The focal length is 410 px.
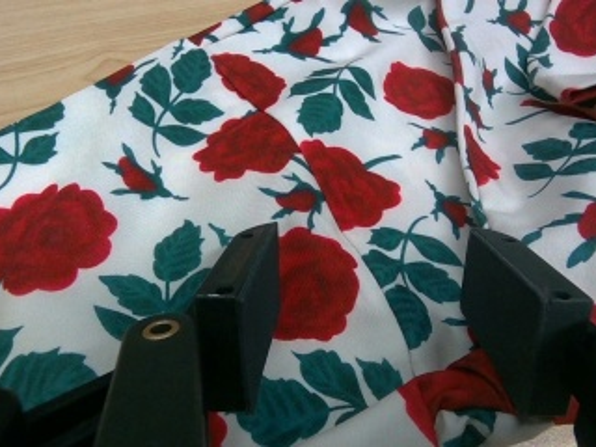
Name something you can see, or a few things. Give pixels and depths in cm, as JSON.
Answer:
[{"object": "cloth", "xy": [326, 177], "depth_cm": 12.6}]

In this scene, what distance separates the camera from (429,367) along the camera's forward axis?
0.10 metres

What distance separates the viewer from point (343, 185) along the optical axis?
0.13 meters

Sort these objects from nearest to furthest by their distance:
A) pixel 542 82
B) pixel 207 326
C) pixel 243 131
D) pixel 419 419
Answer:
pixel 207 326
pixel 419 419
pixel 243 131
pixel 542 82

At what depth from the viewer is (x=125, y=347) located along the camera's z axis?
63 millimetres

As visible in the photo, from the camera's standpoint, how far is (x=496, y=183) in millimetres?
124

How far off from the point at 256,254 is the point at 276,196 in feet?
0.14

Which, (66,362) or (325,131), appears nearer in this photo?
(66,362)

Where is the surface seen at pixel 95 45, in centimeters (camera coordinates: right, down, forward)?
(-7.6, -6.7, 15.8)

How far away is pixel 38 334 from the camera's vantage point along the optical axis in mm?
95

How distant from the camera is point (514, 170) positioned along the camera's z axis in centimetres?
12.9

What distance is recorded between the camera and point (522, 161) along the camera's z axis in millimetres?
130

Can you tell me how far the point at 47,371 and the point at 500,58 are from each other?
7.47 inches

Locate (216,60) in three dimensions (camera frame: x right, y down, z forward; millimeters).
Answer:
(-29, -60, 152)

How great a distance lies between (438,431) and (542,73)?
0.15 m

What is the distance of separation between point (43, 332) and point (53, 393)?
0.051ft

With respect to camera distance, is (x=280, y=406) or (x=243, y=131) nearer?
(x=280, y=406)

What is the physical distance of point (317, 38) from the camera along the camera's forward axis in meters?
0.17
